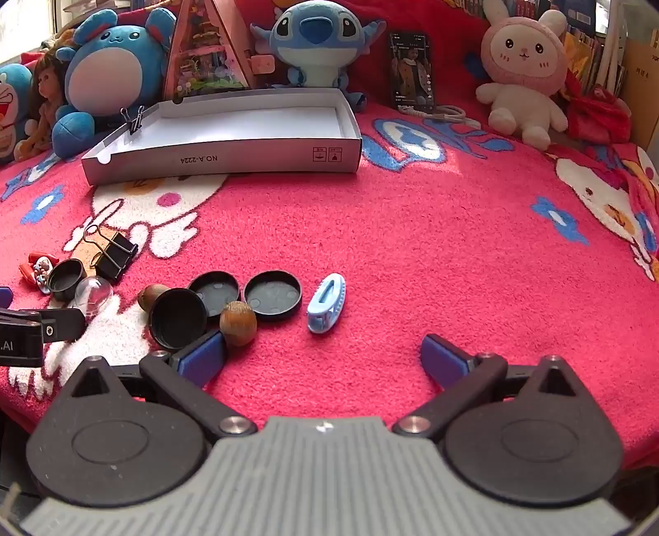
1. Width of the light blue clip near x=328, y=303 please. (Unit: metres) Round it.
0.02 m
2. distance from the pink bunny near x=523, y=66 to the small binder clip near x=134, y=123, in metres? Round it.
0.61 m
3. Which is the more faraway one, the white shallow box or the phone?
the phone
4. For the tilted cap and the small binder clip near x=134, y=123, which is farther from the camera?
the small binder clip
